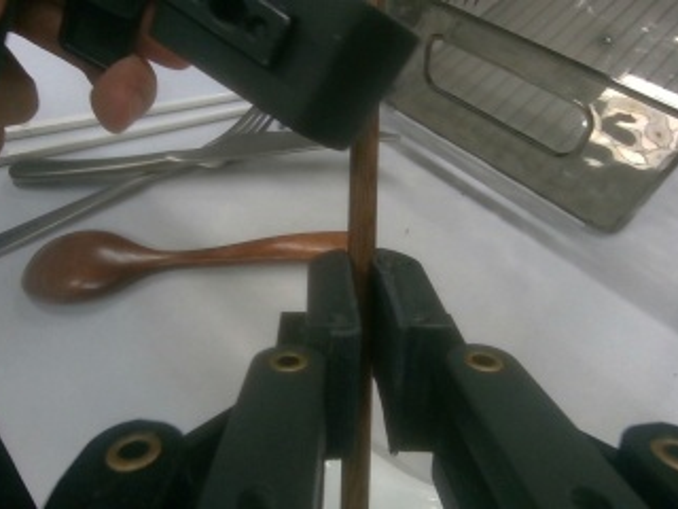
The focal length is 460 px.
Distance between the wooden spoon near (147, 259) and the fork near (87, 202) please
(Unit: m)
~0.062 metres

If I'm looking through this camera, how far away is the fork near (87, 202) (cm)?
Close to 25.4 centimetres.

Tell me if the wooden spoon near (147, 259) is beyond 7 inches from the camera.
Yes

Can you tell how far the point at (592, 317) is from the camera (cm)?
Estimated at 20.8 centimetres.

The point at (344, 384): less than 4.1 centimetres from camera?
No

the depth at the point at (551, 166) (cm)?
Estimated at 21.9 centimetres.

